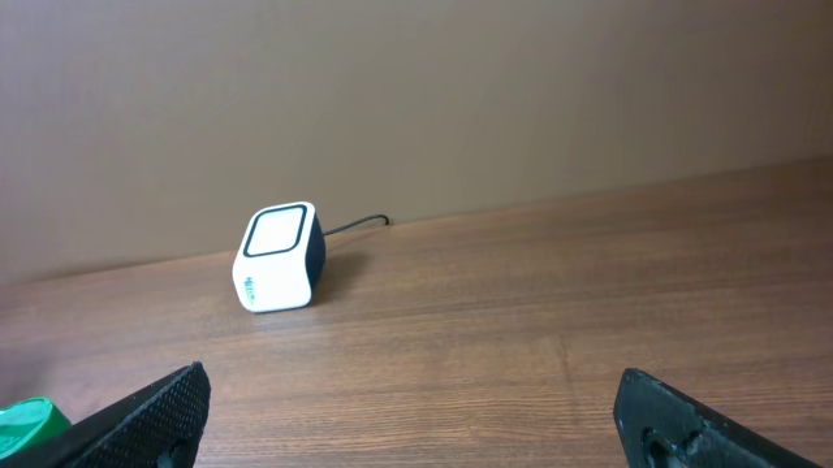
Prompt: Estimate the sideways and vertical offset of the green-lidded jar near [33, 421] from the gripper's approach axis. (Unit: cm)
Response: Left 25.7 cm, down 16.3 cm.

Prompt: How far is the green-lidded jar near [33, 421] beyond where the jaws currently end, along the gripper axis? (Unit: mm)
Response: Approx. 131 mm.

